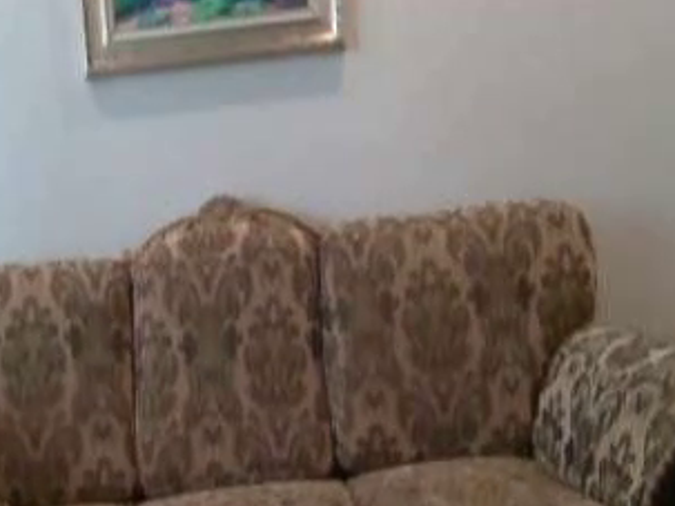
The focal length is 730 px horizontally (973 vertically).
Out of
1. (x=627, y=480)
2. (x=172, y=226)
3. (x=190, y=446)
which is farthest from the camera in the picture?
(x=172, y=226)

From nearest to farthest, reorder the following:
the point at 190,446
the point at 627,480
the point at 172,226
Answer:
1. the point at 627,480
2. the point at 190,446
3. the point at 172,226

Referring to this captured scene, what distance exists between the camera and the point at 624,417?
158.8 centimetres

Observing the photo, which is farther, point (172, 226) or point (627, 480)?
point (172, 226)

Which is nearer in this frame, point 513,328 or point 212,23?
point 513,328

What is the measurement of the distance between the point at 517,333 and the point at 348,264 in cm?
47.5

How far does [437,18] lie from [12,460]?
5.254 feet

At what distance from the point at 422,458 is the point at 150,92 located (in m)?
1.19

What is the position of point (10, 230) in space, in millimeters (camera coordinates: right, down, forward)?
(-1033, -56, 2212)

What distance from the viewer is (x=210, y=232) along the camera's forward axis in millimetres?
2066

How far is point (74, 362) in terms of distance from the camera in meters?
1.91

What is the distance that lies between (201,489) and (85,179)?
2.824ft

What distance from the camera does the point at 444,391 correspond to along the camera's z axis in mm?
1955

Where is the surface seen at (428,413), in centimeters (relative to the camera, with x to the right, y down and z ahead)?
(24.0, 32.2, 194.1)

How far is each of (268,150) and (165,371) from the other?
2.158 feet

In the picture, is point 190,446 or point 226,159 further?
point 226,159

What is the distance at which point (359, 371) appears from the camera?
196.0 centimetres

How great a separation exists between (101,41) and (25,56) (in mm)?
240

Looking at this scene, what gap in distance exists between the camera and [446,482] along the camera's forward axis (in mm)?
1726

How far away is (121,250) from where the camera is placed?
2250 mm

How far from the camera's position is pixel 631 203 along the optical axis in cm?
240.7

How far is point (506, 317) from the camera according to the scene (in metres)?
2.01

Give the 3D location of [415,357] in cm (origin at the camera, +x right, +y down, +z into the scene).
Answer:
(20.5, 21.3, 196.8)
